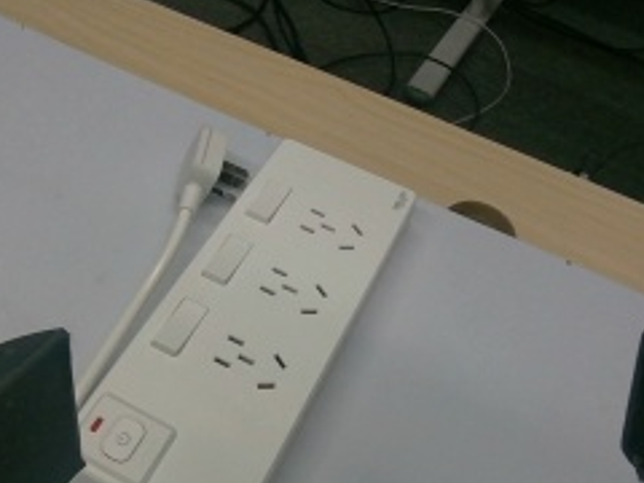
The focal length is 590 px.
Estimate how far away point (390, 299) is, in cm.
32.0
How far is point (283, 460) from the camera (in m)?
0.272
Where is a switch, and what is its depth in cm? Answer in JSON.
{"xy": [234, 250], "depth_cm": 29.9}
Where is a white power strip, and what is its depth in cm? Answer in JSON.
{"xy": [197, 401], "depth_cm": 25.8}
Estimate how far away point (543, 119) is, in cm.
133.7
